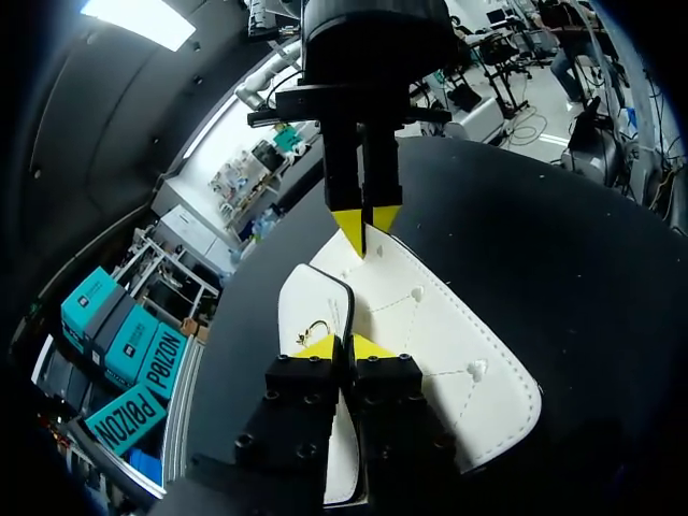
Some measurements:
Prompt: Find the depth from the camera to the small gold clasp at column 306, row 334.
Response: 15.5 centimeters from the camera.

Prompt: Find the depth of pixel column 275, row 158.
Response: 416.5 centimeters from the camera.

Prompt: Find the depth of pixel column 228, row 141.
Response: 405.9 centimeters from the camera.

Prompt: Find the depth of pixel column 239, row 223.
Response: 449.5 centimeters from the camera.

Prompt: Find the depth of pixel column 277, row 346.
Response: 25.7 centimeters from the camera.

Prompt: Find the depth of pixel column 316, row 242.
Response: 37.3 centimeters from the camera.

